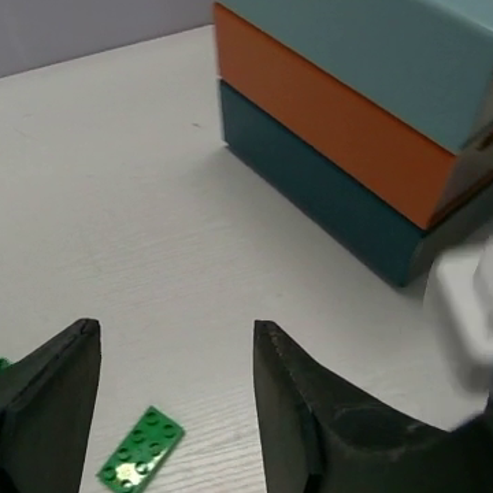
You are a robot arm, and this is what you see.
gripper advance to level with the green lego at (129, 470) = 50 mm
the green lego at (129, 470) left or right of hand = left
